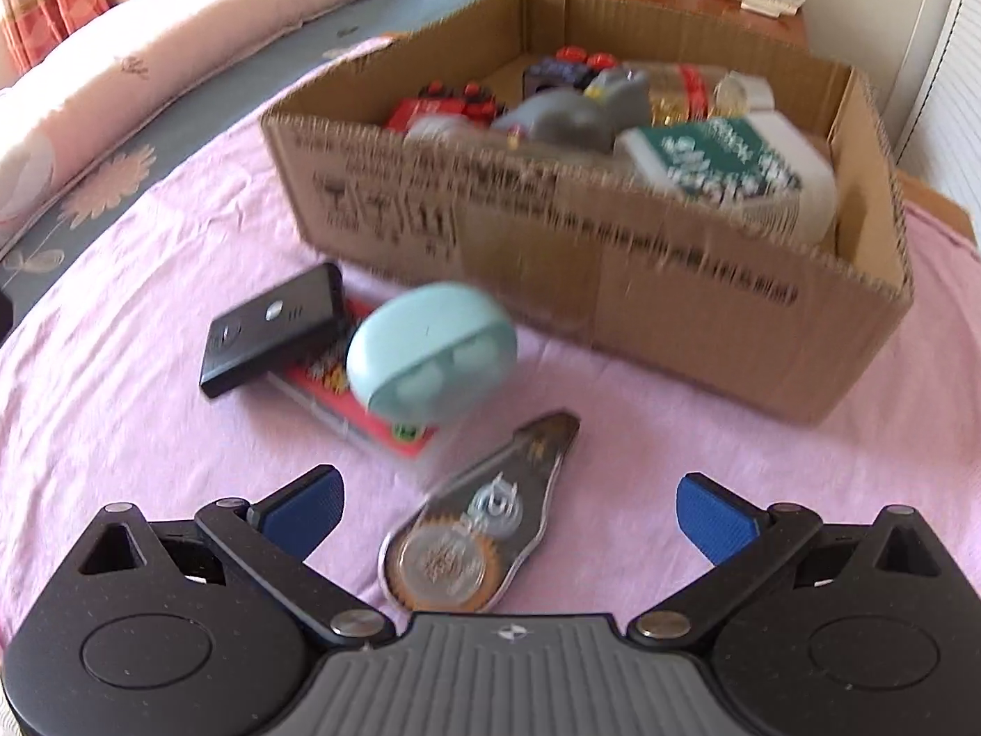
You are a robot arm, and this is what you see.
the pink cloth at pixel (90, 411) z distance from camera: 7 inches.
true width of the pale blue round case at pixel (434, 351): 2 inches.
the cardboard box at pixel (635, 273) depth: 6 inches.
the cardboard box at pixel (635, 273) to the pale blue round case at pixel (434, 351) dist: 3 inches.
